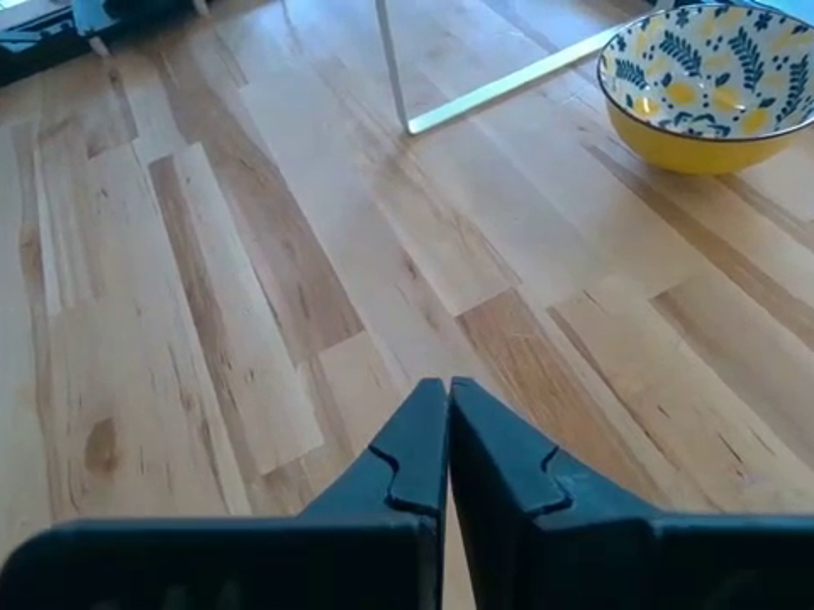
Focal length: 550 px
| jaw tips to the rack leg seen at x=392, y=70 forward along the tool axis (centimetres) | 28.4 |
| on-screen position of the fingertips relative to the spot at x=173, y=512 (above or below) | above |
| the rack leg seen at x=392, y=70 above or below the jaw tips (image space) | above |
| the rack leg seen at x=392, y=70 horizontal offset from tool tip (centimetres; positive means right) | -1.5 |
